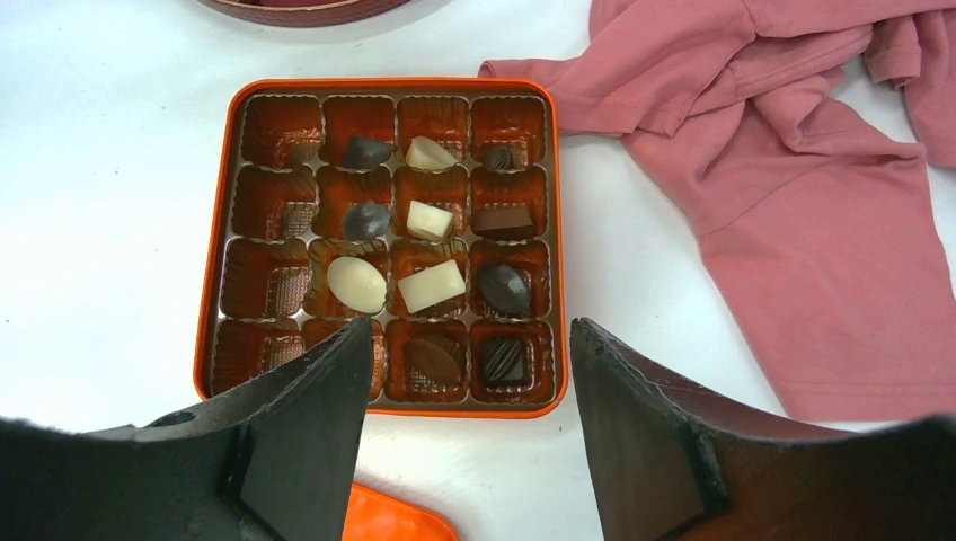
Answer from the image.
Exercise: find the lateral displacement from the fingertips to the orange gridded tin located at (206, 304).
5.2 in left
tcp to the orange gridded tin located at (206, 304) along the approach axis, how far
2.3 in
